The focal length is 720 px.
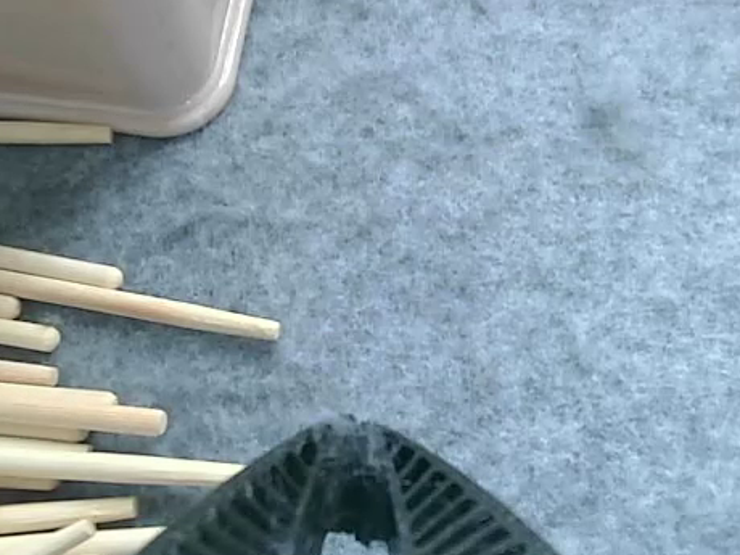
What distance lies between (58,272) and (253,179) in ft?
0.165

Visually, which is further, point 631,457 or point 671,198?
point 671,198

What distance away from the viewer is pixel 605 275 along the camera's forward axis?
6.88 inches

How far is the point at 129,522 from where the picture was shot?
0.505ft

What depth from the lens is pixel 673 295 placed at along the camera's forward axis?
17.3 cm

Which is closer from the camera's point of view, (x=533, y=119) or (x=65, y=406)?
(x=65, y=406)

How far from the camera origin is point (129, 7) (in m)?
0.156

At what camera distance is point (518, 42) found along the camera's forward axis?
0.203 meters

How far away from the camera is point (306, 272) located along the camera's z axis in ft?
0.577

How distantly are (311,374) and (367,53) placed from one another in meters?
0.091

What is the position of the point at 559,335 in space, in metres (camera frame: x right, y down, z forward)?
(0.045, 0.014, 0.169)

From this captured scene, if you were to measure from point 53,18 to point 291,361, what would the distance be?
0.088 metres

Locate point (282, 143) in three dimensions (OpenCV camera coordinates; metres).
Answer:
(-0.023, -0.034, 0.190)

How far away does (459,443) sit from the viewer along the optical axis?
16.0cm

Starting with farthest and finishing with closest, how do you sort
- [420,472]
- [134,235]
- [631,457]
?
[134,235] → [631,457] → [420,472]

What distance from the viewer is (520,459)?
0.158m

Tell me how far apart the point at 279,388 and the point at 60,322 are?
0.175 ft

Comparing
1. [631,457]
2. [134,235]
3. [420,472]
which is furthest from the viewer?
[134,235]

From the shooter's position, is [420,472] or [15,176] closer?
[420,472]

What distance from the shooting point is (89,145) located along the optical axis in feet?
0.622

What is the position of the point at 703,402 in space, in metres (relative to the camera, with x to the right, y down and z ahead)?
(0.076, 0.029, 0.162)

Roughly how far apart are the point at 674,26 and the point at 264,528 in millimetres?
181

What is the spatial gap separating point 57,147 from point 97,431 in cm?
7.5
